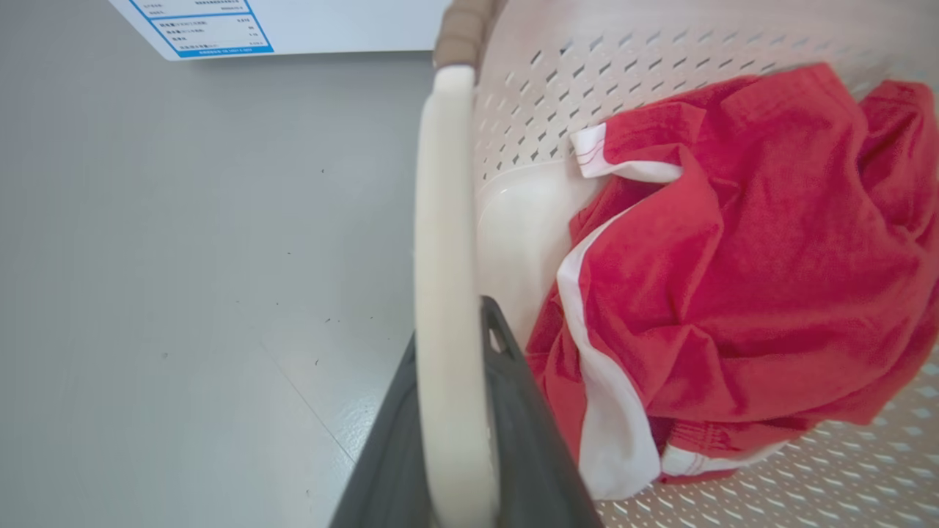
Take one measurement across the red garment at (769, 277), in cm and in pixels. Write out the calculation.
True size ~ 16.8 cm
Endpoints: (736, 78), (796, 437)
Apparent size = sqrt((796 - 736)**2 + (437 - 78)**2) = 364 px
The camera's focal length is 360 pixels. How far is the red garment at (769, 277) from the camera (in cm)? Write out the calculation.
Distance = focal length * true size / apparent size = 360 * 16.8 / 364 = 16.6 cm
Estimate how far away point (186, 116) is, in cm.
23.3
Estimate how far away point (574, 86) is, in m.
0.160
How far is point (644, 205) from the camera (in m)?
0.173
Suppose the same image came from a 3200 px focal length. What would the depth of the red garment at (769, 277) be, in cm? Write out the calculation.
Distance = focal length * true size / apparent size = 3200 * 16.8 / 364 = 147.7 cm
